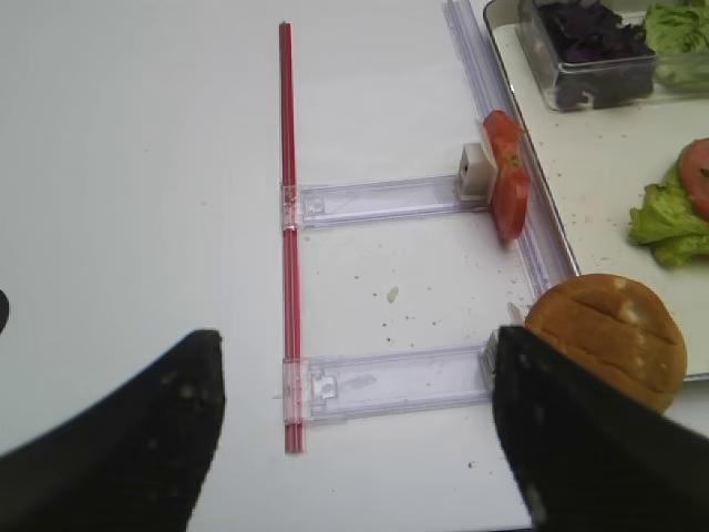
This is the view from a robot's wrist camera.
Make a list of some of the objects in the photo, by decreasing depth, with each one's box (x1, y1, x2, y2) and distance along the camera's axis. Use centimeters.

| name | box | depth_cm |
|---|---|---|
| green lettuce leaf | [645, 0, 709, 91] | 46.9 |
| purple lettuce | [540, 0, 654, 63] | 46.0 |
| clear plastic container | [518, 0, 709, 112] | 43.0 |
| white tray | [485, 0, 709, 379] | 41.5 |
| green lettuce leaf | [653, 235, 709, 268] | 35.6 |
| green lettuce leaf | [630, 164, 709, 245] | 35.4 |
| red tomato slice | [492, 168, 530, 242] | 34.9 |
| red plastic strip | [279, 22, 305, 453] | 31.9 |

